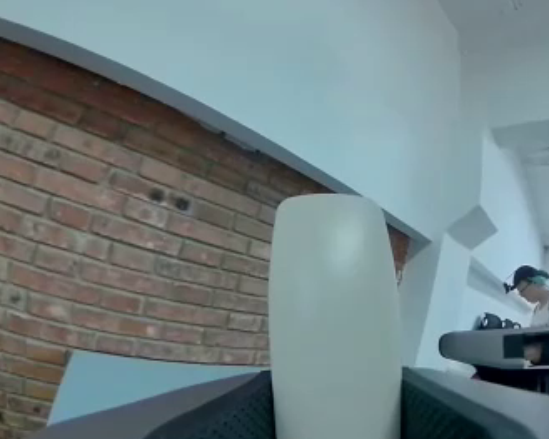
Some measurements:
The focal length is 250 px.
- Find the distance between the surface at (99, 322) and the surface at (186, 126).
- 571 mm
- I want to know how far the surface at (251, 333) is from the surface at (536, 221).
- 5028 mm
- In three-dimensional space, how far apart are the surface at (424, 97) and the surface at (247, 74)?
- 928 mm
